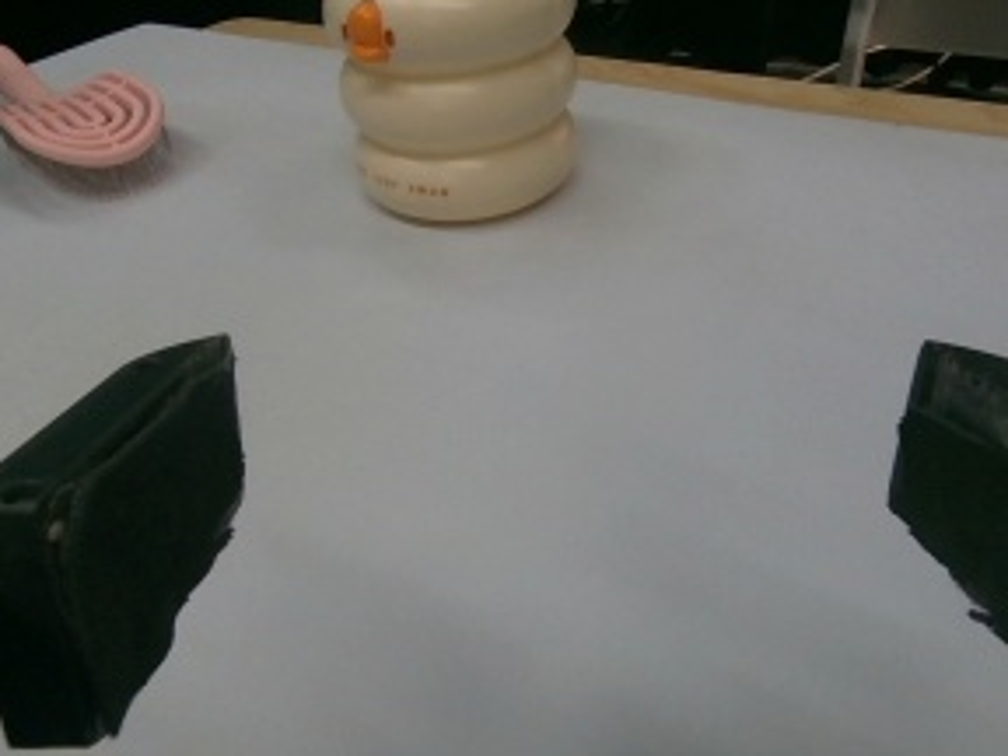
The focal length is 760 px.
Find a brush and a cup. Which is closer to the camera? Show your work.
Brush: at (85, 113), depth ≈ 39.5 cm
Cup: at (460, 75), depth ≈ 28.7 cm
Compare the depths: 28.7 < 39.5
Closer to the camera: cup
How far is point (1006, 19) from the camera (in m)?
1.38
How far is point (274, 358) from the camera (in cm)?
26.7
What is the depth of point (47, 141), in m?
0.37
